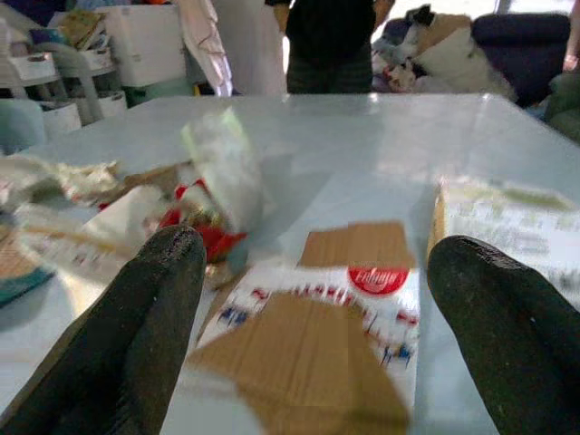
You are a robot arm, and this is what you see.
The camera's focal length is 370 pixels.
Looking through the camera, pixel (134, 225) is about 10.8 in away.
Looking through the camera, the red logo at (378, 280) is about 8.5 in away.
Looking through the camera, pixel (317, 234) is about 10.4 in away.
